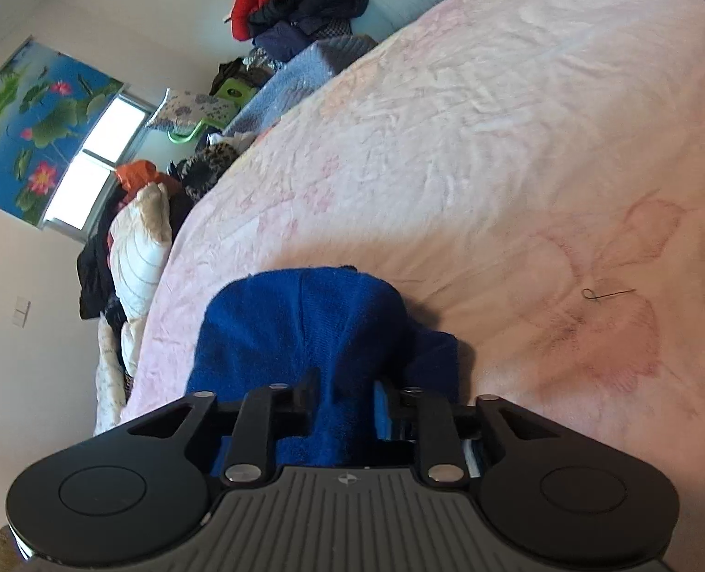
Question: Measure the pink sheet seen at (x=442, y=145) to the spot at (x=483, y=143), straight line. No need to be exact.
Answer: 3 centimeters

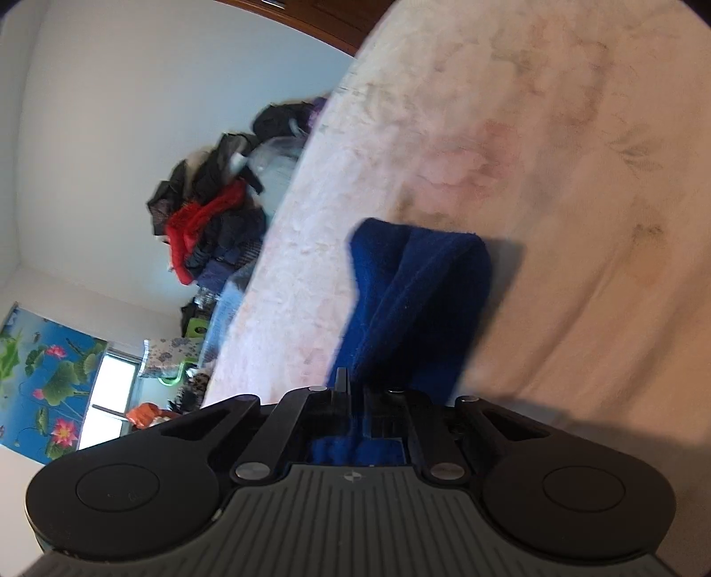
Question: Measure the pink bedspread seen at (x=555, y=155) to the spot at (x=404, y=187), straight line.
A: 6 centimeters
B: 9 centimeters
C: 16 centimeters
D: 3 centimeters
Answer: B

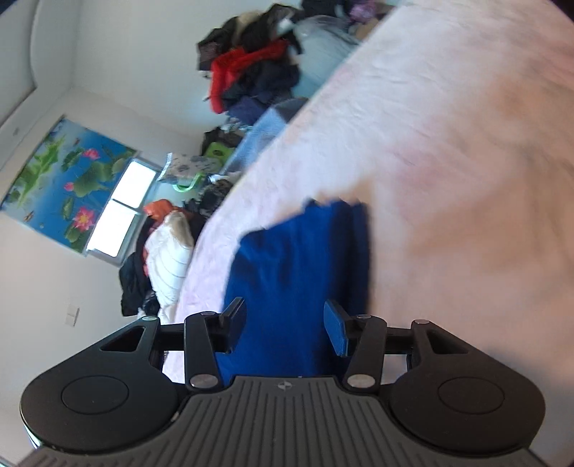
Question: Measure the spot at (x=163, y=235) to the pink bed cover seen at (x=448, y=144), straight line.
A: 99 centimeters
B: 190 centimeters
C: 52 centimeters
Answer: A

